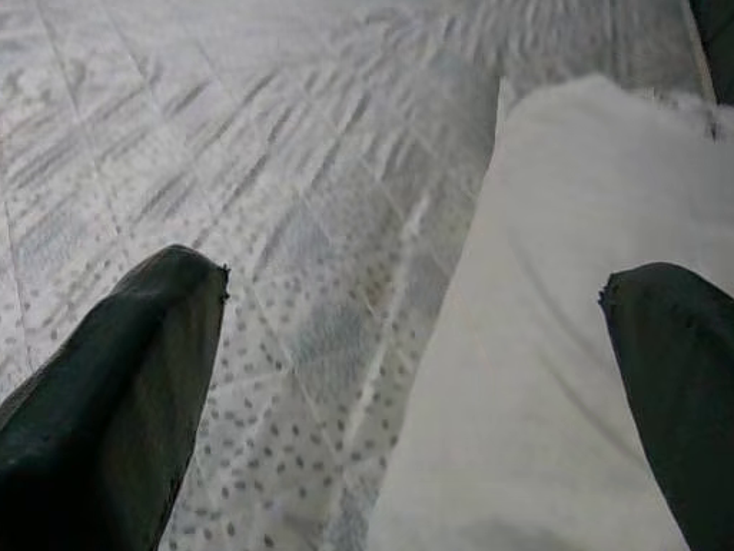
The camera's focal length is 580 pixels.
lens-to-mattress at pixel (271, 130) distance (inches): 28.6
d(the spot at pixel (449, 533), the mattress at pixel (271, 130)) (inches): 21.3
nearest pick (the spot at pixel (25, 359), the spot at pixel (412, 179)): spot at pixel (25, 359)
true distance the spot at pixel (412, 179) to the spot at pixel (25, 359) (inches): 17.2
